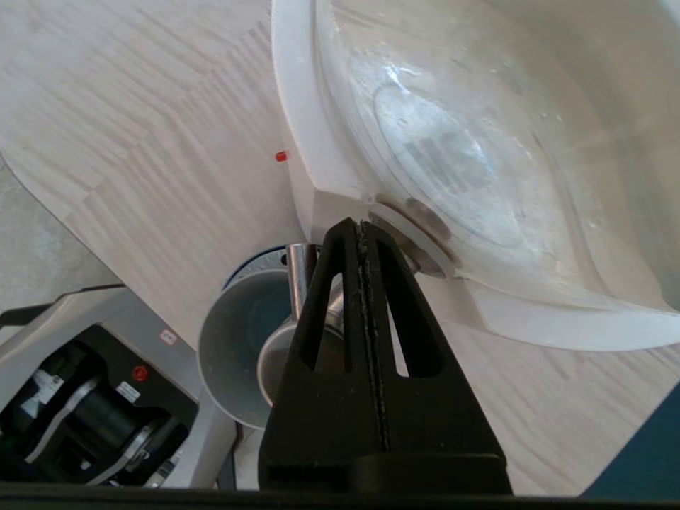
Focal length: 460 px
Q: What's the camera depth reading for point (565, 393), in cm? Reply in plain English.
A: Its depth is about 37.0 cm.
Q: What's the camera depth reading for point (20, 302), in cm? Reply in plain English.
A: Its depth is about 121.6 cm.
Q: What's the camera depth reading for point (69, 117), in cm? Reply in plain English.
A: Its depth is about 39.8 cm.
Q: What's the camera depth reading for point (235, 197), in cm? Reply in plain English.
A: Its depth is about 39.3 cm.
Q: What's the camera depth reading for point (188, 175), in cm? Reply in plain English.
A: Its depth is about 39.4 cm.
